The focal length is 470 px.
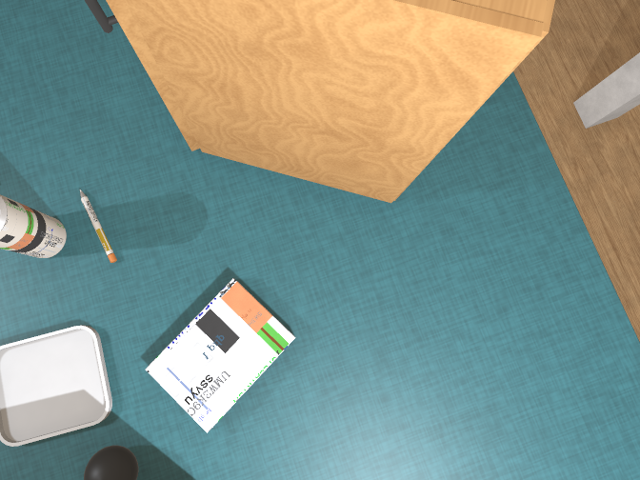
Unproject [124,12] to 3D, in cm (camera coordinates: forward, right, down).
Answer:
(32.6, -14.1, -16.4)

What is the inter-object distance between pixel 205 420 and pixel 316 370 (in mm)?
141

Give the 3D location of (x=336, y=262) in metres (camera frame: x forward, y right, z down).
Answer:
(0.586, 0.020, 0.028)

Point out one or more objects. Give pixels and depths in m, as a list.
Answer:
- can (8, 225): 0.443 m
- pen (98, 228): 0.563 m
- box (220, 354): 0.536 m

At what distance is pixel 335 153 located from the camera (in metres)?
0.49

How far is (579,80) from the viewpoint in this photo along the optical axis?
1516mm

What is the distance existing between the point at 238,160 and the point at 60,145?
0.23 metres

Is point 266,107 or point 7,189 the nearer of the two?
point 266,107

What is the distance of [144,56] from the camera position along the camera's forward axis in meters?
0.38

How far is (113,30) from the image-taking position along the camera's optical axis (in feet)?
2.03

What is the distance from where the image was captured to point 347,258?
58.8cm

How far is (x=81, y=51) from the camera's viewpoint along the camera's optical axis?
60.9cm

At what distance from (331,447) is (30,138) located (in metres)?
0.55

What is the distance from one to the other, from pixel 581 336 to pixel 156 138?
1.930 ft

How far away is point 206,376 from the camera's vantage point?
53.1 cm

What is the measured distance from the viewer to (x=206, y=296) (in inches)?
22.33
